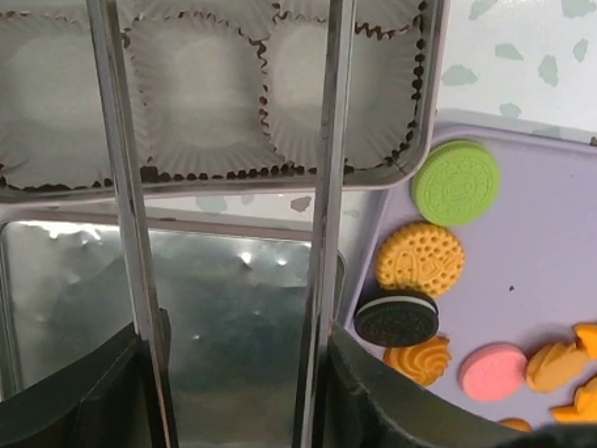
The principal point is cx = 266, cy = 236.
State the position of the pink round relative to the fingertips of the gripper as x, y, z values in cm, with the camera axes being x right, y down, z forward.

15.1, 6.2, 17.2

